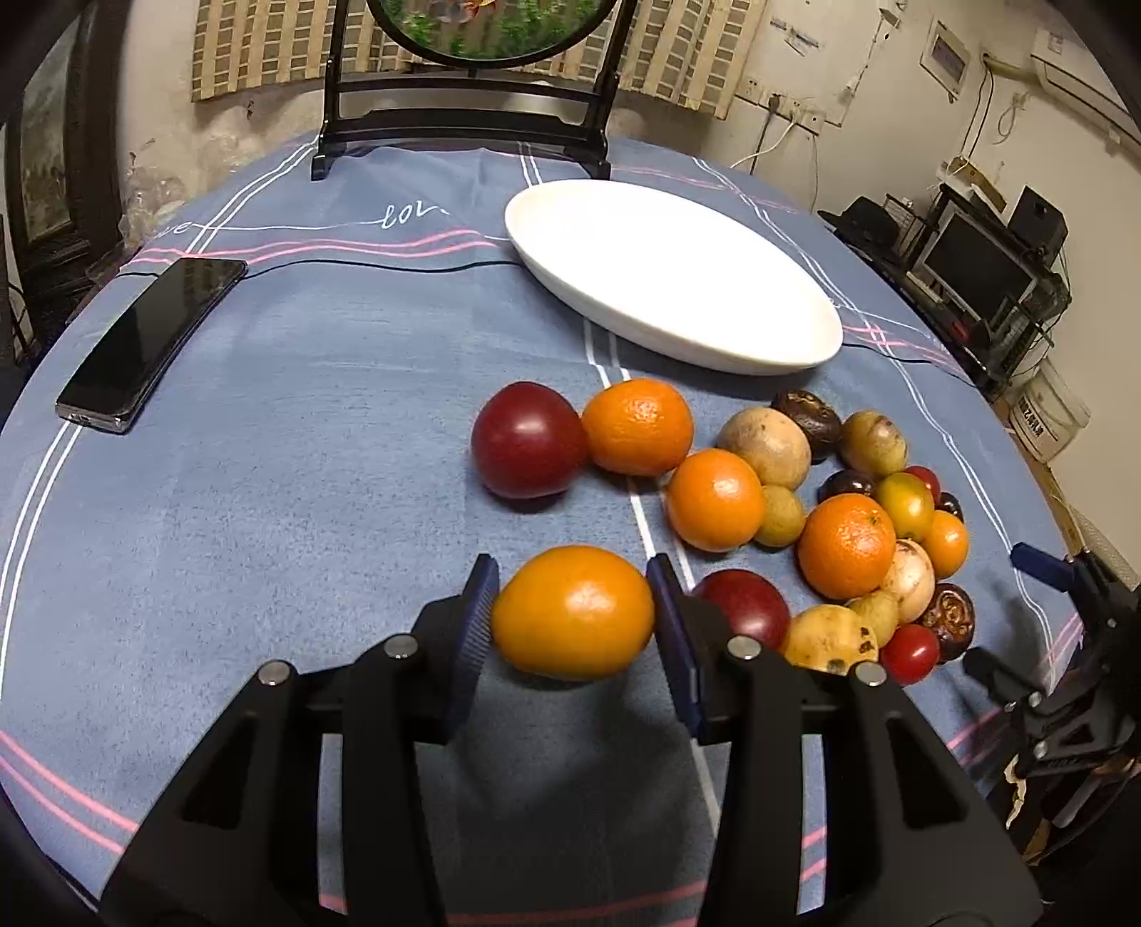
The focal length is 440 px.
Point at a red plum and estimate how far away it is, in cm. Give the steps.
Location: (528, 448)
Edge pixels: (508, 385), (545, 497)
Size in the image = sqrt((545 - 508)^2 + (497 - 385)^2) = 118 px
Physical size: about 4.1 cm
Distance = focal length * physical size / size in the image = 440 * 4.1 / 118 = 15.3 cm
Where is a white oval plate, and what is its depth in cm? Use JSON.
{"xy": [671, 275], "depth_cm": 30.4}
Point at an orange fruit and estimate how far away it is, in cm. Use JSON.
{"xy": [572, 612], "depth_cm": 9.9}
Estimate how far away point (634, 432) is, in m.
0.16
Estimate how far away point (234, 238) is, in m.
0.24
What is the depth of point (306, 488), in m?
0.14
